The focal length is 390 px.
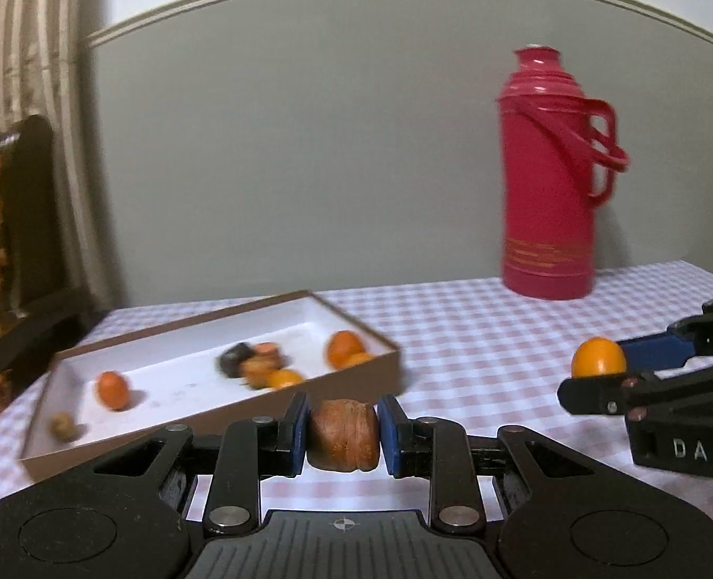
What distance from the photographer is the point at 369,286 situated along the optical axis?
672 mm

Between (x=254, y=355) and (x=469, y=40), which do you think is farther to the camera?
(x=469, y=40)

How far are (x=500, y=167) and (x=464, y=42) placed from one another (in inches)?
8.82

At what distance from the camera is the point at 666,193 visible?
60.0cm

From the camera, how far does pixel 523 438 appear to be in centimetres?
8.9

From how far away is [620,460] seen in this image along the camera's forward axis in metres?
0.217

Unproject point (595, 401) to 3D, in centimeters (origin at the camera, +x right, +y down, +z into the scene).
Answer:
(11.0, 5.0, 14.9)

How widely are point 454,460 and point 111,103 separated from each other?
0.787 meters

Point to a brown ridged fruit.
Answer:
(343, 435)

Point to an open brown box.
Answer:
[219, 408]

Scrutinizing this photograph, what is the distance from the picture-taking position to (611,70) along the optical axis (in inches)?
21.13

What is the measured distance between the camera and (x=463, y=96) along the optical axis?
0.571m

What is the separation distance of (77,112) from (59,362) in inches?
19.97

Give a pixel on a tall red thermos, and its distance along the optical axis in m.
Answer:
(549, 172), 0.464 m

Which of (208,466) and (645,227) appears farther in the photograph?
(645,227)

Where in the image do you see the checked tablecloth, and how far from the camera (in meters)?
(476, 334), 0.439 meters

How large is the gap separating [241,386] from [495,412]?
240 millimetres

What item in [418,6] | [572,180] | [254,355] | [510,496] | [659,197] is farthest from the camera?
[659,197]

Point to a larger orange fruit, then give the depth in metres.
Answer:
(343, 347), 0.365 metres

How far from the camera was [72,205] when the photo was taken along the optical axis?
57.0 centimetres

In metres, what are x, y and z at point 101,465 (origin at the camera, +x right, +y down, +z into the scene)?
(-0.057, 0.039, 0.068)

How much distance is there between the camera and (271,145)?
602 mm

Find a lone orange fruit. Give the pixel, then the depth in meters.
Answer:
[113, 389], 0.312 meters
